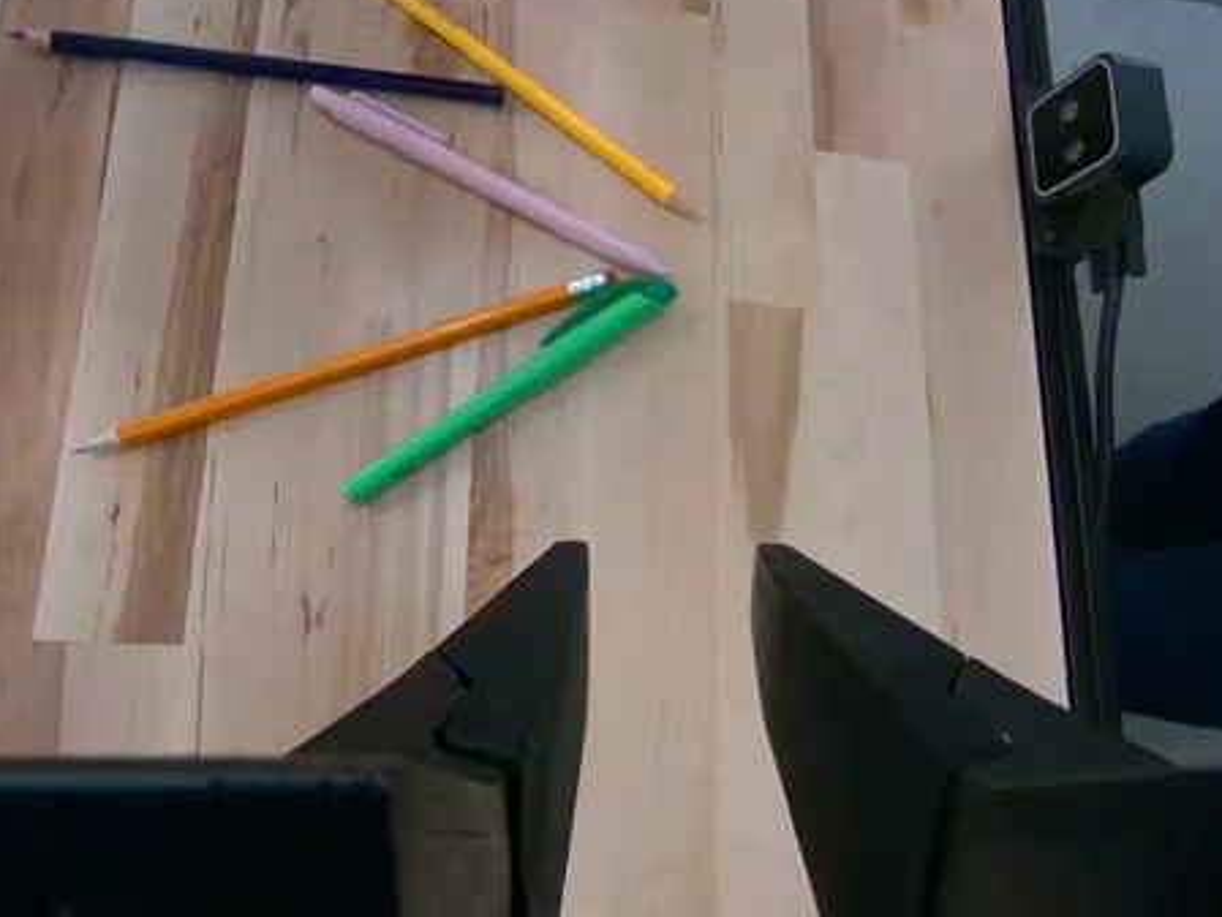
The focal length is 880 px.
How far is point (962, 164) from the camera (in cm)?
38.2
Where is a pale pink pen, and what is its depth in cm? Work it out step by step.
Pixel: (360, 112)
Edges: (311, 88), (667, 270)
Size in the image = √((667 − 311)² + (270 − 88)²) = 400 px
Real size ≈ 15.0 cm
Distance = focal length × real size ÷ size in the image = 880 × 15.0 ÷ 400 = 33.0 cm
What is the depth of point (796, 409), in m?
0.343
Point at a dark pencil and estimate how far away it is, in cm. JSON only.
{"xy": [74, 44], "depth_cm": 31.3}
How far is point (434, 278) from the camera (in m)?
0.325
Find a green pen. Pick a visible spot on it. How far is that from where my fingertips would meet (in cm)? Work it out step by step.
Where the fingertips would meet: at (686, 589), depth ≈ 11.0 cm
Green pen: at (613, 314), depth ≈ 32.3 cm
Ahead = object depth − fingertip depth = 32.3 − 11.0 = 21.3 cm
Right of the fingertips ≈ -0.7 cm
Down from the fingertips ≈ -6.3 cm
Distance = √(ahead² + right² + down²) = √(21.3² + (-0.7)² + (-6.3)²) = 22.2 cm
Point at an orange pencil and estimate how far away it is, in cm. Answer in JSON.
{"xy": [172, 423], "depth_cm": 29.2}
